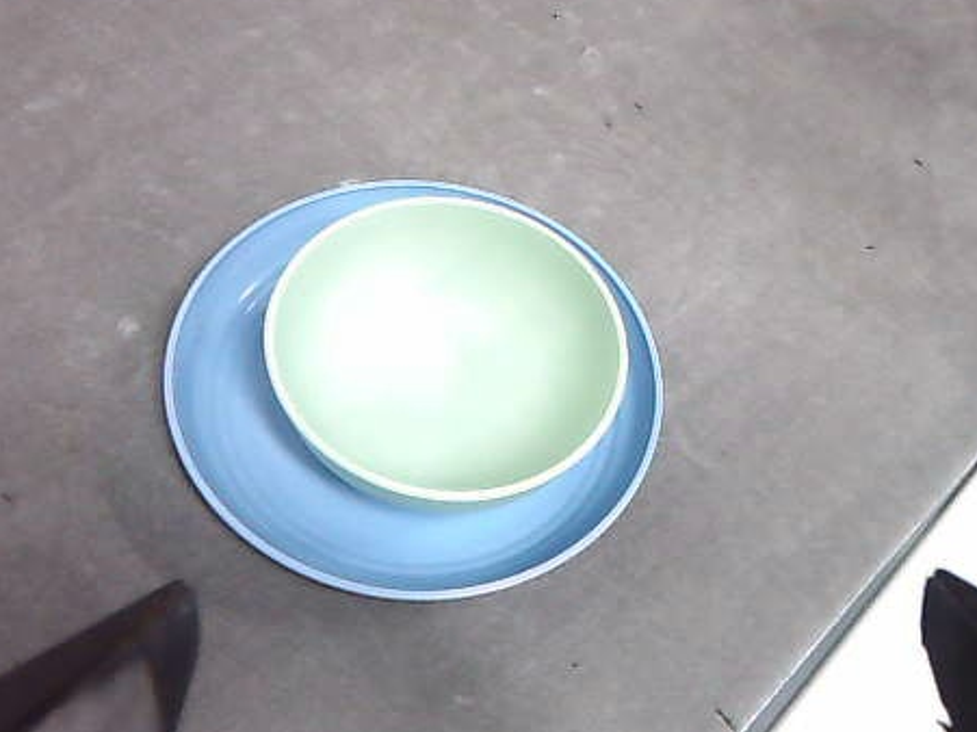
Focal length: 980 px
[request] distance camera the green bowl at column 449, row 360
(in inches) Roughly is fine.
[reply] 17 inches
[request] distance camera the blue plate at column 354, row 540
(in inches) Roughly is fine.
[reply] 15 inches
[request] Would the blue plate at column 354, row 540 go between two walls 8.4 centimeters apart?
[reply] no
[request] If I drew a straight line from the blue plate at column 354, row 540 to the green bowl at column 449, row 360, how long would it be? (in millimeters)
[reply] 93 millimeters
